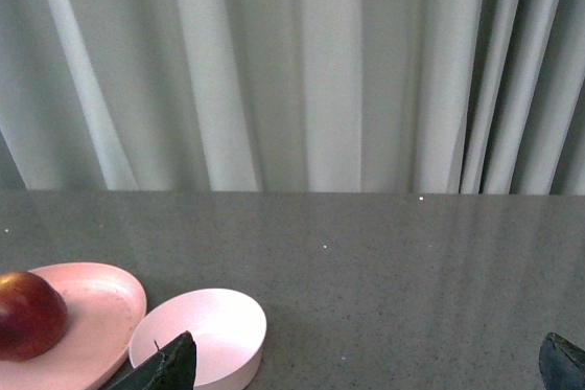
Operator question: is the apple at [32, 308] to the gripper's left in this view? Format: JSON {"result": true}
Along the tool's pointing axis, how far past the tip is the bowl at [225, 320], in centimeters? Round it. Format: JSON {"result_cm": 26}
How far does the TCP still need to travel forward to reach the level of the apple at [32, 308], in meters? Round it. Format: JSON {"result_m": 0.23}
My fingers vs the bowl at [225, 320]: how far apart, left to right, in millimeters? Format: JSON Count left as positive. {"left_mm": 120}
